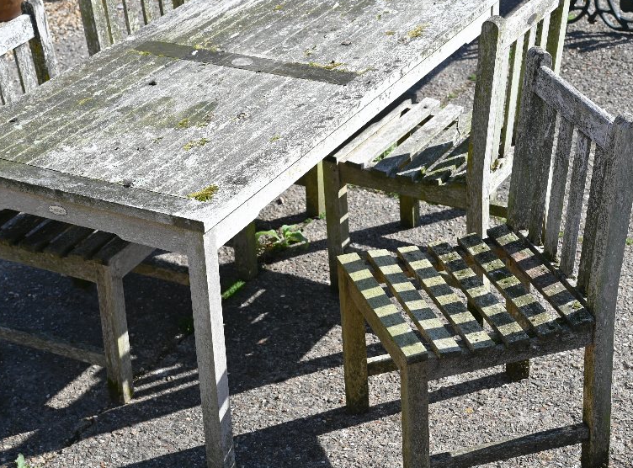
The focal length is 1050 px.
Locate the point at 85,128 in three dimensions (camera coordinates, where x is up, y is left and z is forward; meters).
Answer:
(0.34, 0.75, 3.38)

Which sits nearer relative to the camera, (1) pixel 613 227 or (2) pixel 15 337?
(1) pixel 613 227

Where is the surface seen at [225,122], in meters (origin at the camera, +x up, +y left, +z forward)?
(0.36, 0.30, 3.40)

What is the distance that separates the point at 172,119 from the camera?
343cm

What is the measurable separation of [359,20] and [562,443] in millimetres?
1832

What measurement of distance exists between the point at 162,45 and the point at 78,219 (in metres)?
1.13

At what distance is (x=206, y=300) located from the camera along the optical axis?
9.92 ft

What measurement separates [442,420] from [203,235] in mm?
1234

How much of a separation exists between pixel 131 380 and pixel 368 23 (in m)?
1.65

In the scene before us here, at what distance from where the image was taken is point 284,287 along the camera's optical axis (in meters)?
4.36

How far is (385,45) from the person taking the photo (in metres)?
3.92

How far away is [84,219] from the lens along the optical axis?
3.09m

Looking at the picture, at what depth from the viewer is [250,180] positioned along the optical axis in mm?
3059

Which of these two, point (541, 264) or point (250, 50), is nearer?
point (541, 264)

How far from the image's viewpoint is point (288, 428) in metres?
3.61

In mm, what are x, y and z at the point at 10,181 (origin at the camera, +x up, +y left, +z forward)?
(156, 911, 3083)

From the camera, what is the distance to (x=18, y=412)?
370 centimetres

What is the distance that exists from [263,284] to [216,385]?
126 cm

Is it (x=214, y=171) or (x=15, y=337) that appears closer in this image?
(x=214, y=171)

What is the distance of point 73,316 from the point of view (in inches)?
165

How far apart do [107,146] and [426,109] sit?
1651 millimetres
